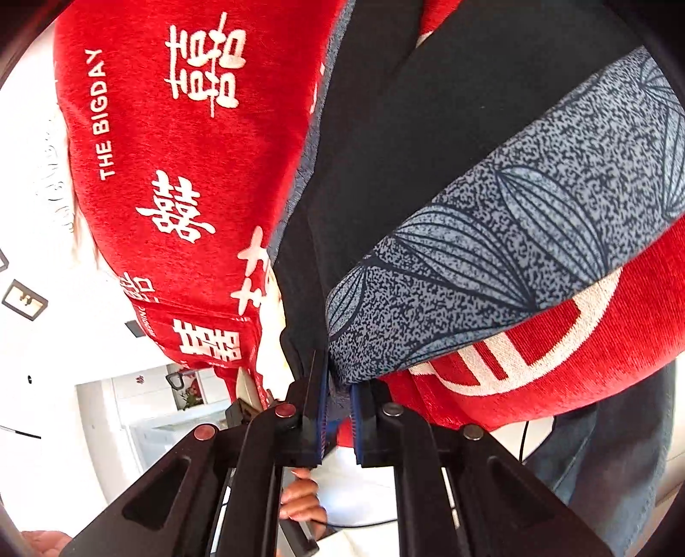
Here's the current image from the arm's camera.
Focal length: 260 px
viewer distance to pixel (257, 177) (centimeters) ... 47
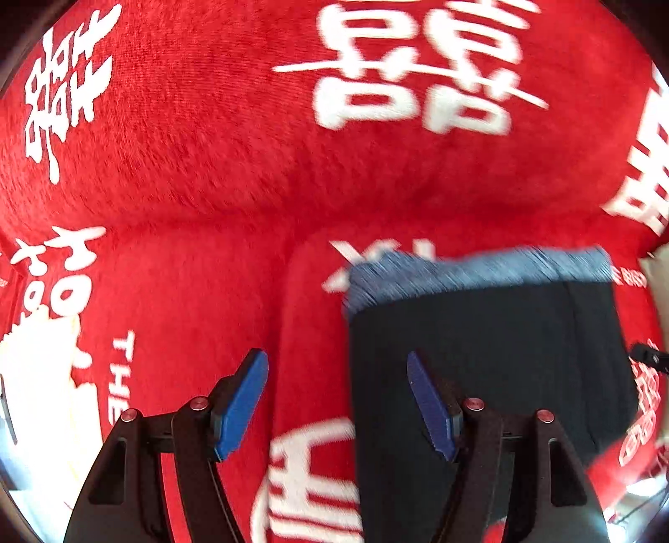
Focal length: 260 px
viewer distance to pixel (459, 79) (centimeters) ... 12
